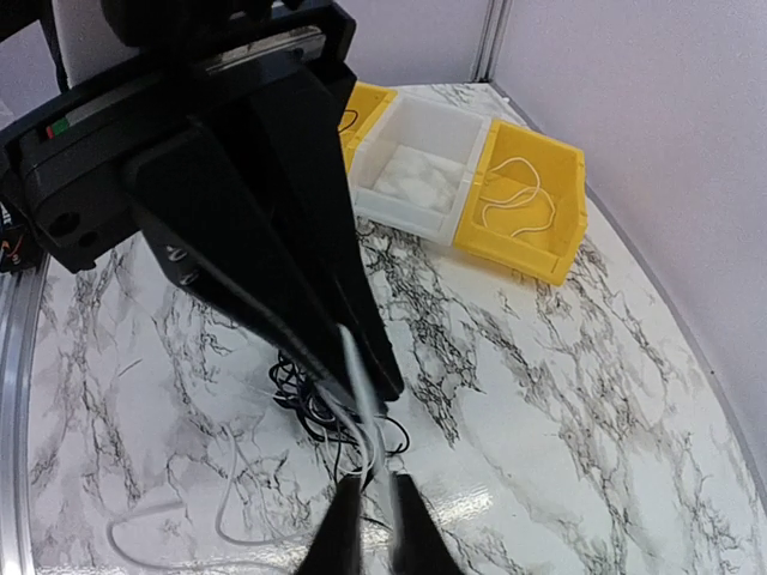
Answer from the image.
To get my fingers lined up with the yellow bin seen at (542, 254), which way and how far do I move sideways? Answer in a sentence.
The sideways correction needed to align the end effector with the yellow bin seen at (542, 254) is 7 in to the right.

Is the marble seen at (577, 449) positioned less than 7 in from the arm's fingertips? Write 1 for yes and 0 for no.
0

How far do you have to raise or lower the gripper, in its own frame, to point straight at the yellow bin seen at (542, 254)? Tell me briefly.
The gripper should go 2 in down.

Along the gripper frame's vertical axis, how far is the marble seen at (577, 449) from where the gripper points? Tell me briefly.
Shift 7 in down.

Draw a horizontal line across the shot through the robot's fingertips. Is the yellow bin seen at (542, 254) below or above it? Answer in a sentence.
The yellow bin seen at (542, 254) appears above the robot's fingertips in the shot.

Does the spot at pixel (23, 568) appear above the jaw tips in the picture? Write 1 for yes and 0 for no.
0.

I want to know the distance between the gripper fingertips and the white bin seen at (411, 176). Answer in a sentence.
The white bin seen at (411, 176) lies roughly 18 in from the fingertips.

